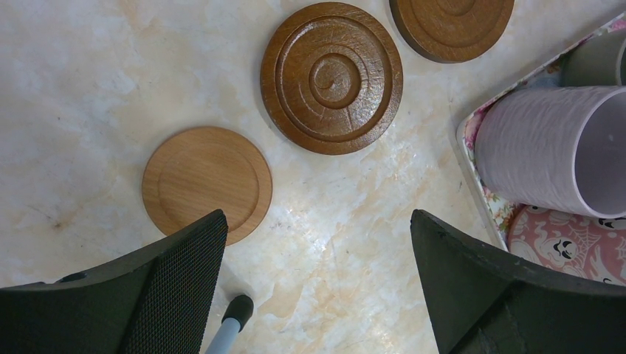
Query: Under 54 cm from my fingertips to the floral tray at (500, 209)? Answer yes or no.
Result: yes
